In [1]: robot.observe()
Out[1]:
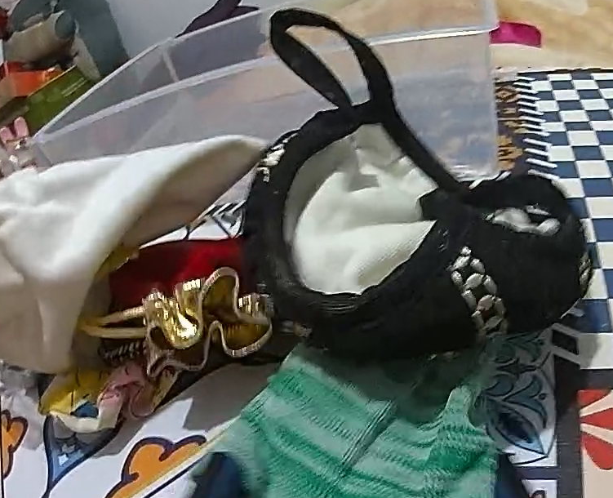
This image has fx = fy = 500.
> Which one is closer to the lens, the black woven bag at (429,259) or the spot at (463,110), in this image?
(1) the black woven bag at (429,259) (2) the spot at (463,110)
1
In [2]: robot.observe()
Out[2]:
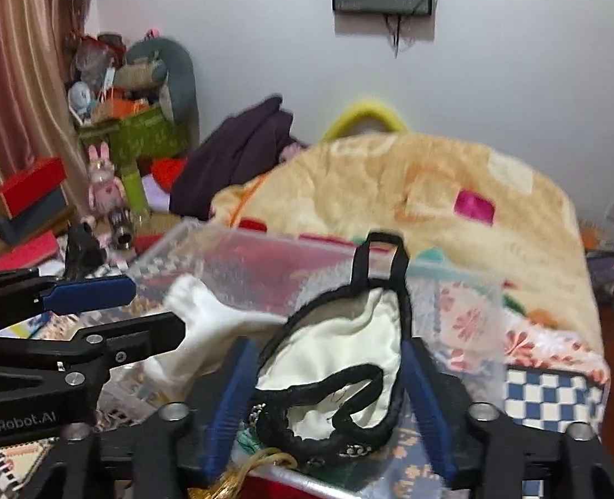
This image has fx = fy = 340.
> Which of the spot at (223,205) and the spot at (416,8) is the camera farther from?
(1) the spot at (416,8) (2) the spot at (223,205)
1
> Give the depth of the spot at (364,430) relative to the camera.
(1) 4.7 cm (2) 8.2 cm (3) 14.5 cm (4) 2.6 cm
3
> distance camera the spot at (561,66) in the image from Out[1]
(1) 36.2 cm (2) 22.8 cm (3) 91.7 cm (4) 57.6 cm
4
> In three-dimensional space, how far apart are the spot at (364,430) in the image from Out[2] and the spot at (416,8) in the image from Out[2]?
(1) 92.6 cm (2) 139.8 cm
2
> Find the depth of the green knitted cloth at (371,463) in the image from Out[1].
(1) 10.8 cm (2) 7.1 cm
1
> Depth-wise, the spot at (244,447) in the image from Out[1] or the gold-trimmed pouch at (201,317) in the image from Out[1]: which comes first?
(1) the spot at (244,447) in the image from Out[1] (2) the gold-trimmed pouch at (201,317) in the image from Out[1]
1
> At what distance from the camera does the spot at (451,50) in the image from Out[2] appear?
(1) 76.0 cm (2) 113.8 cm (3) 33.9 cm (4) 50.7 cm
2
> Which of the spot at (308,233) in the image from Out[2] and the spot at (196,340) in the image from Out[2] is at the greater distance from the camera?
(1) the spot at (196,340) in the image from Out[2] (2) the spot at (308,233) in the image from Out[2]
2
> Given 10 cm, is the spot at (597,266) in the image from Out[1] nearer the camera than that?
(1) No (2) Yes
1
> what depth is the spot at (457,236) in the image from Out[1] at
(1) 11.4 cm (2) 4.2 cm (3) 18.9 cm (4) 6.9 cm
1
